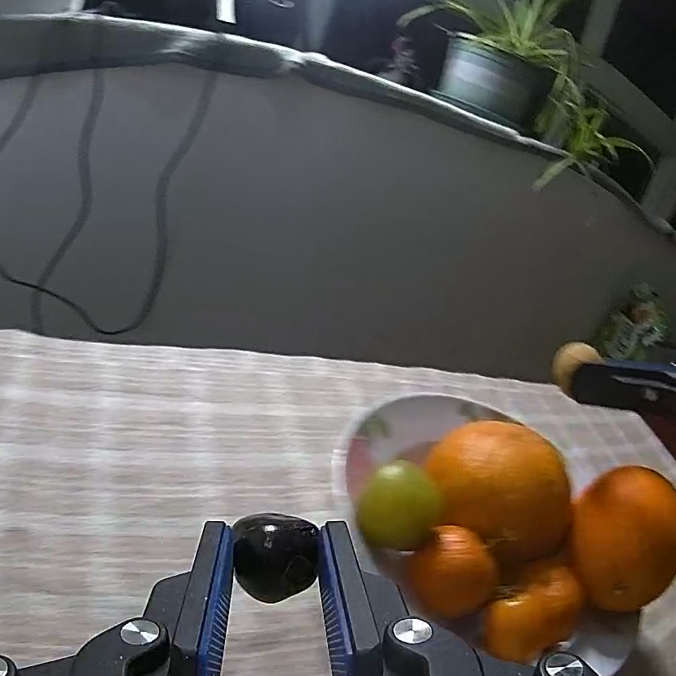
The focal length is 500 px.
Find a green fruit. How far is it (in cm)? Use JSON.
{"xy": [396, 507], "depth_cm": 17.6}
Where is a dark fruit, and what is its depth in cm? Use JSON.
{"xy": [274, 555], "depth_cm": 11.8}
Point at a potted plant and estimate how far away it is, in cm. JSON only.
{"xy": [500, 73], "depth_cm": 51.5}
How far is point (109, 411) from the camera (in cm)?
24.8
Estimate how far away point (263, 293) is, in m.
0.615
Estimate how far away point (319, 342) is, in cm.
68.4
